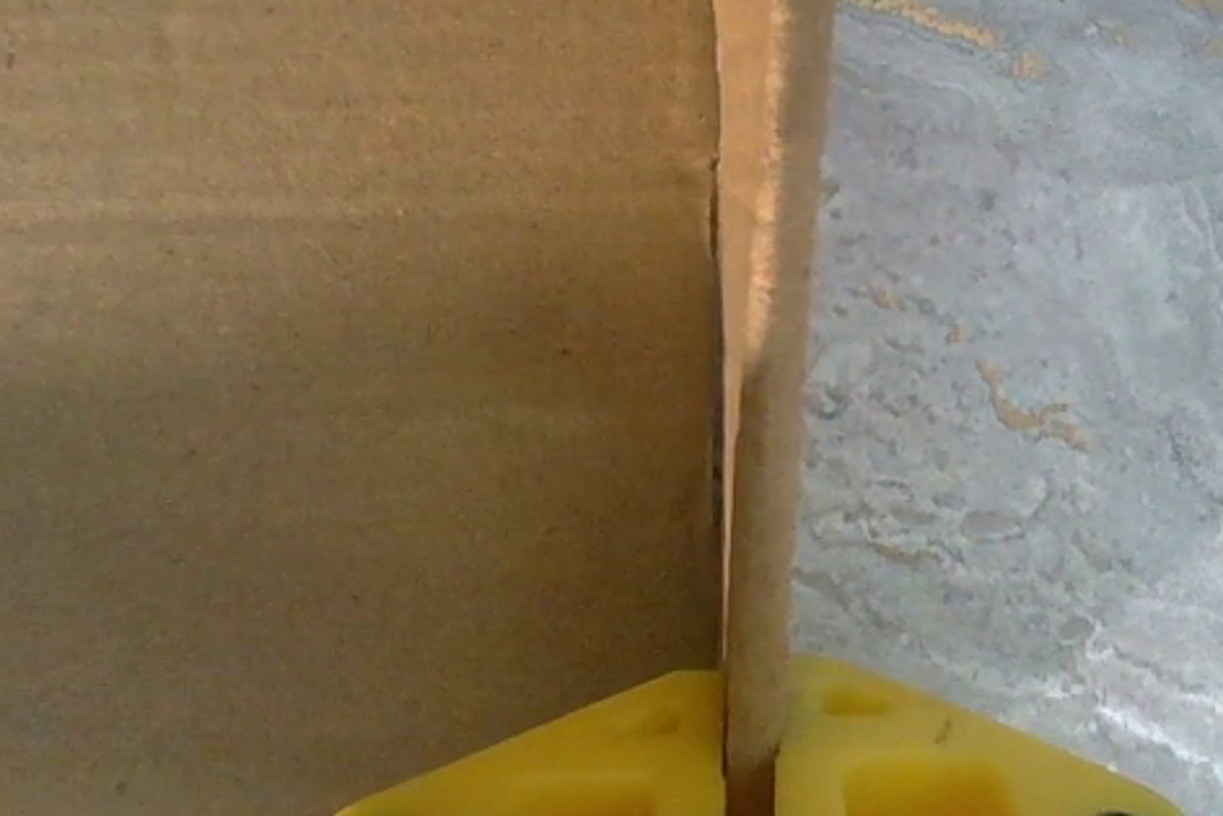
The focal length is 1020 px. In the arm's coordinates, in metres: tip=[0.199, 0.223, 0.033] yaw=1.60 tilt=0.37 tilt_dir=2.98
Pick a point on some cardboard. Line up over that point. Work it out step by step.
Cardboard: at (314, 94)
Spot straight below the gripper: (734, 640)
Offset right in the image ≈ -0.040 m
Offset up in the image ≈ 0.059 m
Image right, in the arm's axes = (cos(yaw), sin(yaw)) = (cos(1.60), sin(1.60)) = (-0.029, 1.000)
Image up, in the arm's axes = (-sin(yaw), cos(yaw)) = (-1.000, -0.029)
Move = offset right · image right + offset up · image up = -0.040 · (-0.029, 1.000) + 0.059 · (-1.000, -0.029) = (-0.058, -0.042) m
New position = tip + move = (0.199, 0.223) + (-0.058, -0.042) = (0.141, 0.181) m
Distance to move = √((-0.058)² + (-0.042)²) = 0.072 m
Lined up before moving (within 0.02 m)? 0.072 ≥ 0.02, so no
